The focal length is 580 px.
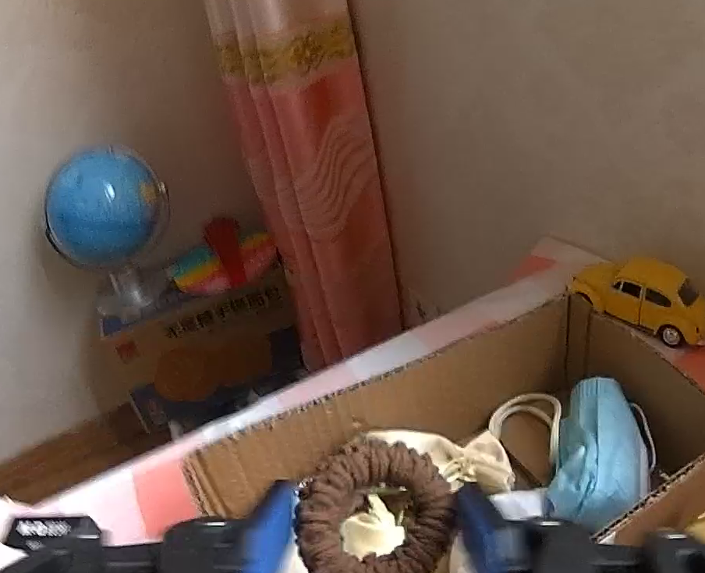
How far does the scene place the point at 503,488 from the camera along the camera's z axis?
0.25 metres

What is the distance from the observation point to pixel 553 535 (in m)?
0.09

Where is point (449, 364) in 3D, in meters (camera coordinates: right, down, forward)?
(0.050, 0.040, 0.296)

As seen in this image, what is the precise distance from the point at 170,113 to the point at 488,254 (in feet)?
2.27

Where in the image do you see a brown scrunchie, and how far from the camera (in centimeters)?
(377,529), 22.7 centimeters

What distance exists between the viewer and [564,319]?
1.043 ft

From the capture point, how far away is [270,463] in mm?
272

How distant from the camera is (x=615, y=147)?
0.42 m

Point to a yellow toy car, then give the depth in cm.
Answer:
(649, 299), 36.5 cm

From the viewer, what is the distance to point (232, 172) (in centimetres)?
113.5

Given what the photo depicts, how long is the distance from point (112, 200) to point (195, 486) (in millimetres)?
728

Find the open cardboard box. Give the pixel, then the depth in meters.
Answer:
[657,379], 0.263 meters

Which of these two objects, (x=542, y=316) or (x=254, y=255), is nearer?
(x=542, y=316)

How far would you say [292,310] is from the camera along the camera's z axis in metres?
1.01

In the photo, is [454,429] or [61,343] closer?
[454,429]

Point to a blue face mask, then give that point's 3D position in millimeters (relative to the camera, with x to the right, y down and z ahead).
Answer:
(598, 457), at (114, 77, 242)

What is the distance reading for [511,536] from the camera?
0.10 metres

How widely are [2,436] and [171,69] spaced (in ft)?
2.77

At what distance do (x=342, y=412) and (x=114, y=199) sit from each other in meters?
0.72

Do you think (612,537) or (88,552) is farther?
(612,537)

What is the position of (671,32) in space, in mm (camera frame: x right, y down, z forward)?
(214, -182, 329)
